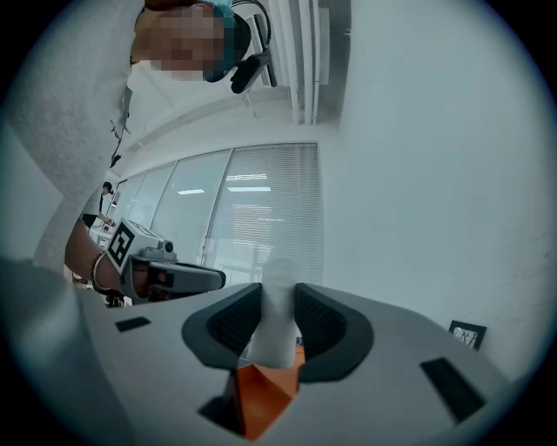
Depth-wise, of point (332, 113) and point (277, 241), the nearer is point (277, 241).
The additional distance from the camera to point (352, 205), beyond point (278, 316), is 0.987 metres.
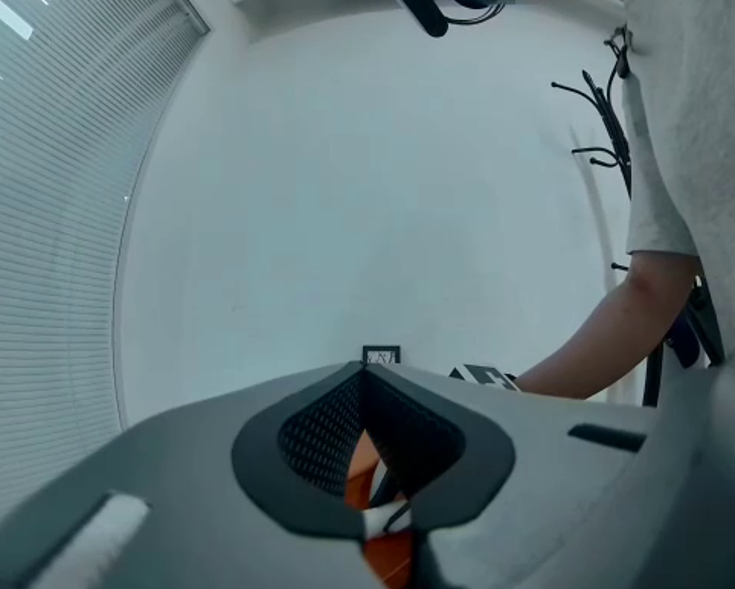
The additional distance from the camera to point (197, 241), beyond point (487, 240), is 0.194 metres.
